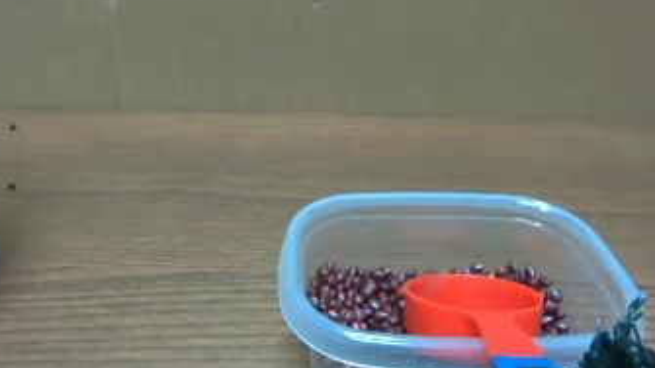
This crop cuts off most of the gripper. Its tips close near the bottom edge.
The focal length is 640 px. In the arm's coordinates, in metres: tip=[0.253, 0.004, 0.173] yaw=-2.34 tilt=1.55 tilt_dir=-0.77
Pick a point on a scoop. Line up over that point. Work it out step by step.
Scoop: at (483, 316)
Going straight down, the gripper lands: below the picture
Offset right in the picture: about 0.089 m
Offset up in the picture: about 0.137 m
Picture right, in the arm's axes = (cos(yaw), sin(yaw)) = (cos(-2.34), sin(-2.34)) = (-0.696, -0.718)
Picture up, in the arm's axes = (-sin(yaw), cos(yaw)) = (0.718, -0.696)
Move = offset right * picture right + offset up * picture up = 0.089 * (-0.696, -0.718) + 0.137 * (0.718, -0.696) = (0.036, -0.159) m
New position = tip + move = (0.253, 0.004) + (0.036, -0.159) = (0.289, -0.155) m
Distance to move = sqrt(0.036^2 + (-0.159)^2) = 0.163 m
Lined up before moving (within 0.02 m)? 0.163 >= 0.02, so no
